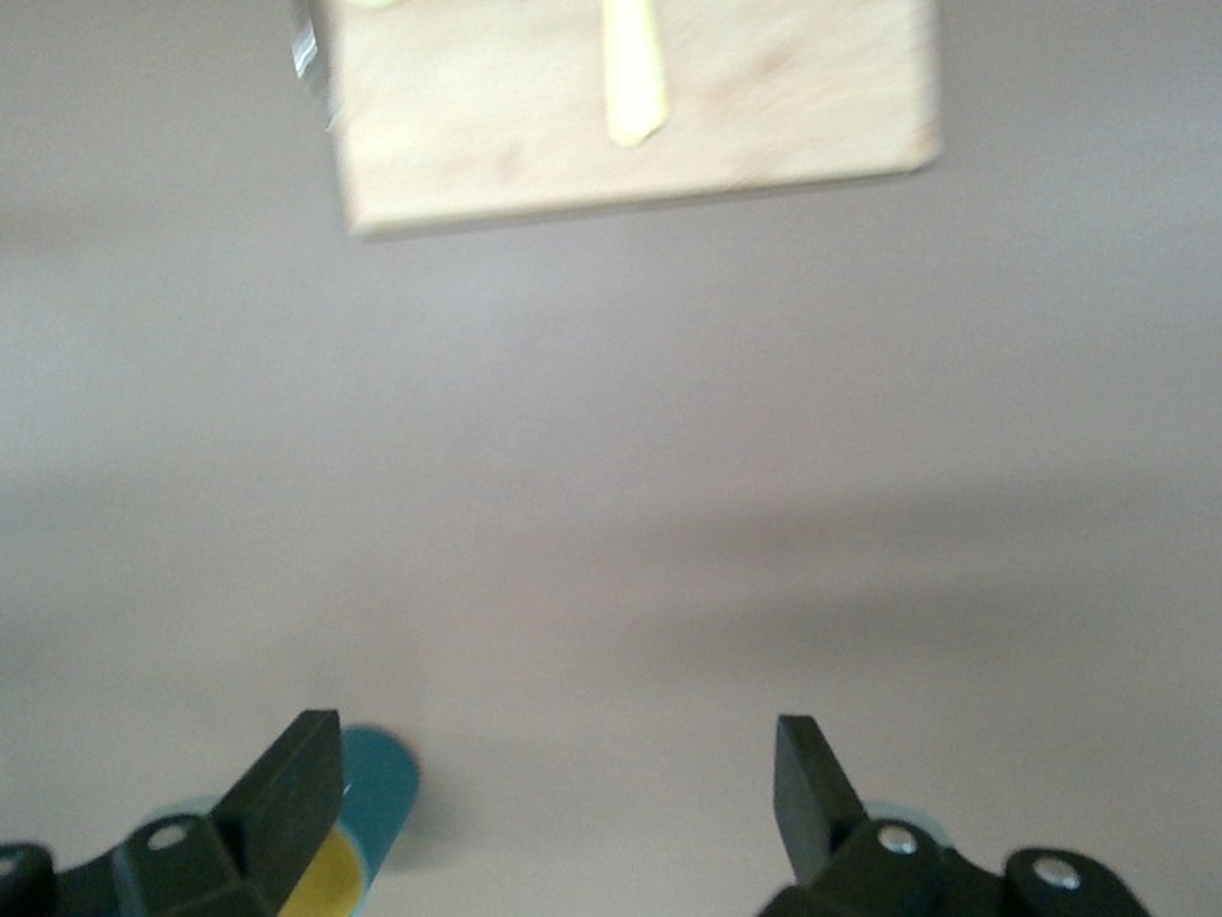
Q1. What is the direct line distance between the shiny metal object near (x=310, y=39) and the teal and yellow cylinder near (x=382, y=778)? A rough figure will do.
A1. 45 cm

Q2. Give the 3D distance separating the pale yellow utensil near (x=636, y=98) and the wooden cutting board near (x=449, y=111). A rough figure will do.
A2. 11 cm

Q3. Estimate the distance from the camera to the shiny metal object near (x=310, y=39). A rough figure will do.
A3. 44 cm

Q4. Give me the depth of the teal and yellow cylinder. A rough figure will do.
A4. 46 cm

